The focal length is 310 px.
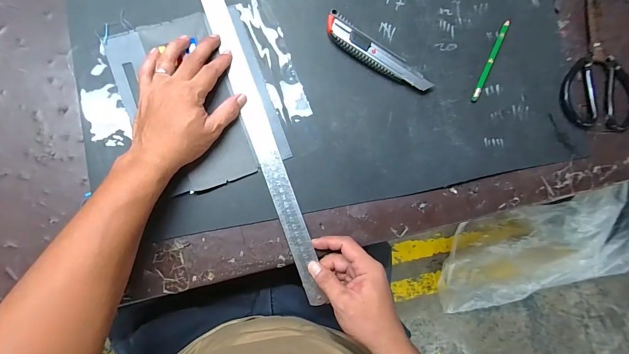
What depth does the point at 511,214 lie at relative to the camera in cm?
117.9

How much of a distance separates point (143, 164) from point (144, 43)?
0.174m

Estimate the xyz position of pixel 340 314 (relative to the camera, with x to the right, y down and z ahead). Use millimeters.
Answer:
(29, 153, 345)

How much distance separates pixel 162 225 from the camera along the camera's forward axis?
37.9 centimetres

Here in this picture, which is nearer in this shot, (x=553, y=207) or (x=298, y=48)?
(x=298, y=48)

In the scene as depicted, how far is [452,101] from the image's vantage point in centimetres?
43.5

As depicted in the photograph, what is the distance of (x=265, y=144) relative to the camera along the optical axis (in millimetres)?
400

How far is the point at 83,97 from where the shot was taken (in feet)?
1.248

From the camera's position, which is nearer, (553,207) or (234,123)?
(234,123)

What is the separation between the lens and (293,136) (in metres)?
0.407

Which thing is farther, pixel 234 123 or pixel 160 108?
pixel 234 123

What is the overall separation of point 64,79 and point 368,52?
0.385 meters

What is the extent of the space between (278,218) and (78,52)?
0.324 m

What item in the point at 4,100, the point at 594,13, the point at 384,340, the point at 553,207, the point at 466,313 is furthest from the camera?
the point at 466,313

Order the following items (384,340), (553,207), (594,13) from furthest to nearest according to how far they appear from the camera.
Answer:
(553,207), (594,13), (384,340)

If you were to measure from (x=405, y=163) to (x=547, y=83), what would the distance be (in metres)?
0.260

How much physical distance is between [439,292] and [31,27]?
1321mm

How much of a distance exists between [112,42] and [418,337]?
1.310 meters

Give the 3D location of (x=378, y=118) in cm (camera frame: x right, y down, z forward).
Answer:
(8.7, -7.9, 42.2)

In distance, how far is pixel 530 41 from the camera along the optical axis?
46.4 centimetres

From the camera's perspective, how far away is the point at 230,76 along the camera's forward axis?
1.332ft

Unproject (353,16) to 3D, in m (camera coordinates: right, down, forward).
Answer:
(0.054, -0.224, 0.432)

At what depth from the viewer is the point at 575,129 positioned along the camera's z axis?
0.463 meters
